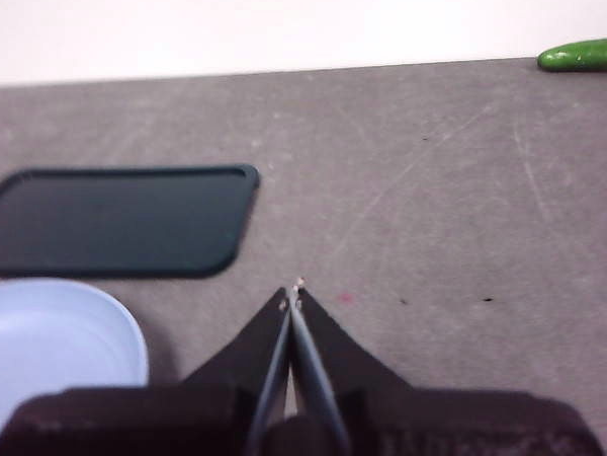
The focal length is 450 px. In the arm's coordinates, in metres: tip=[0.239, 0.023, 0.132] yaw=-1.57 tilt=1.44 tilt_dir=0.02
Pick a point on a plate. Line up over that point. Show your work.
Plate: at (41, 355)
Going straight down, the gripper lands: below the picture
Gap right in the picture: about -0.164 m
Gap up in the picture: about 0.111 m
Picture right, in the arm's axes = (cos(yaw), sin(yaw)) = (cos(-1.57), sin(-1.57)) = (0.001, -1.000)
Picture up, in the arm's axes = (-sin(yaw), cos(yaw)) = (1.000, 0.001)
Move = gap right * picture right + gap up * picture up = -0.164 * (0.001, -1.000) + 0.111 * (1.000, 0.001) = (0.111, 0.164) m
Target = tip + move = (0.239, 0.023) + (0.111, 0.164) = (0.350, 0.187) m
Length of the move = sqrt(0.111^2 + 0.164^2) = 0.198 m
Already lined up (within 0.02 m)? 0.198 >= 0.02, so no
